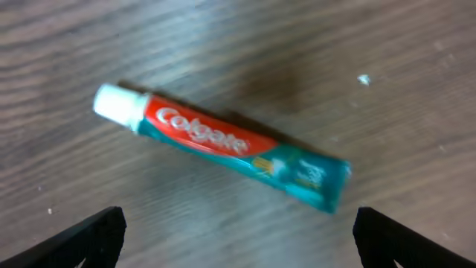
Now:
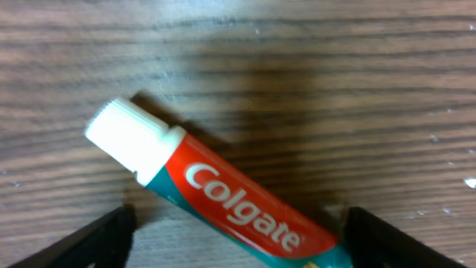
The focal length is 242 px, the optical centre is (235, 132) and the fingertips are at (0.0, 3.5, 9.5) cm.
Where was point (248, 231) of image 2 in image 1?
[208, 144]
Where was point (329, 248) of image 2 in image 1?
[271, 147]
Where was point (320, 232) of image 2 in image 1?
[261, 137]
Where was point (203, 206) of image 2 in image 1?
[172, 133]
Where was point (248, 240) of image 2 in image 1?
[210, 149]
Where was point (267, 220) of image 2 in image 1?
[217, 133]
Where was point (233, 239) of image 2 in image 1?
[200, 152]
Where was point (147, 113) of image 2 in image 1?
[127, 89]
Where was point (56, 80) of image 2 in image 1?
[68, 87]
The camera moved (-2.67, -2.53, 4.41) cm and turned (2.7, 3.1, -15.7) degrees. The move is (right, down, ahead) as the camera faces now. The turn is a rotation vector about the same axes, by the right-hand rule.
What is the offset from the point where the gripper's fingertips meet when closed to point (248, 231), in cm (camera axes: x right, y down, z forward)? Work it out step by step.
Match in image 1: (208, 144)
Lens distortion: small
Without the rotation = (208, 144) rotated by (-2.7, -3.1, 15.7) degrees = (191, 146)
Shift in y = 146 − 231 = -85 px
Pixels from centre = 146 − 132 = 14 px
Depth = (focal length × move down − pixels from centre × move ahead) / shift = (242 × (-2.53) − 14 × 4.41) / (-85) = (-612.26 − 61.74) / (-85) = -674 / (-85) = 7.9 cm
Right of the camera = (x − centre x) × depth / focal length = (248 − 235) × 7.9 / 242 = 0.4 cm
Down from the camera = (y − centre y) × depth / focal length = (231 − 132) × 7.9 / 242 = 3.2 cm
Offset = (right, down, depth) − fingertips = (0.4, 3.2, 7.9) − (0.0, 3.5, 9.5) = (0.4, -0.3, -1.6) cm
Is that point where the fingertips would close? yes
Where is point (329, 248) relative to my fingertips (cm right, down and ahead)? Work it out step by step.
Match in image 1: (271, 147)
Lens distortion: small
Without the rotation = (271, 147) rotated by (-2.7, -3.1, 15.7) degrees = (251, 166)
Shift in y = 166 − 248 = -82 px
Pixels from centre = 166 − 132 = 34 px
Depth = (focal length × move down − pixels from centre × move ahead) / shift = (242 × (-2.53) − 34 × 4.41) / (-82) = (-612.26 − 149.94) / (-82) = -762.2 / (-82) = 9.3 cm
Right of the camera = (x − centre x) × depth / focal length = (329 − 235) × 9.3 / 242 = 3.6 cm
Down from the camera = (y − centre y) × depth / focal length = (248 − 132) × 9.3 / 242 = 4.5 cm
Offset = (right, down, depth) − fingertips = (3.6, 4.5, 9.3) − (0.0, 3.5, 9.5) = (3.6, 1.0, -0.2) cm
Is that point where the fingertips would close? maybe
